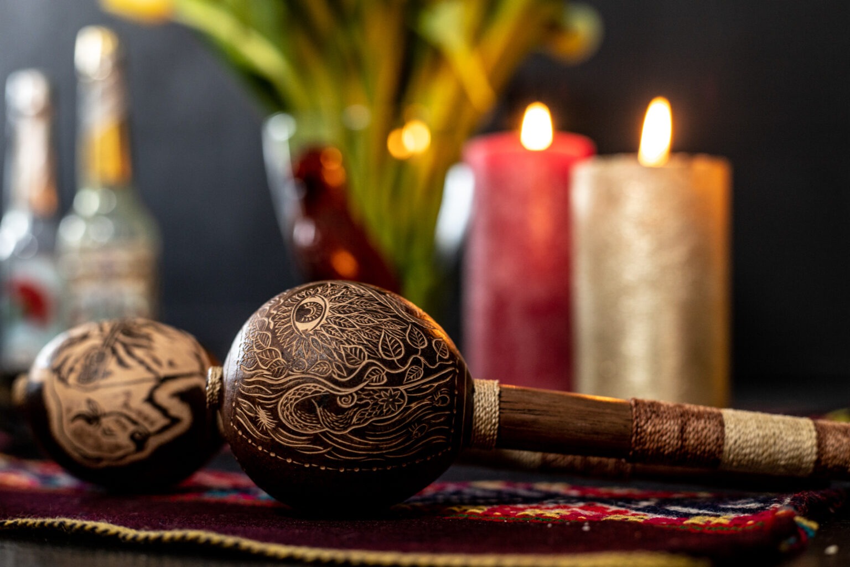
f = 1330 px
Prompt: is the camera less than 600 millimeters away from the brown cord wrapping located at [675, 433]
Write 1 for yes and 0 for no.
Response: 1

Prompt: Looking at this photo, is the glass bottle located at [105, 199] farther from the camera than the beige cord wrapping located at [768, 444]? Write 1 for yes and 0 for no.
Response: 1

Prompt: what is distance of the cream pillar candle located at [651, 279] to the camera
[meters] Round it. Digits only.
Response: 0.64

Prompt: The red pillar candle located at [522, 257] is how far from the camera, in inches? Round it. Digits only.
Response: 28

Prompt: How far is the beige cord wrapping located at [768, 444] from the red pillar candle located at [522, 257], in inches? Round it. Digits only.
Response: 10

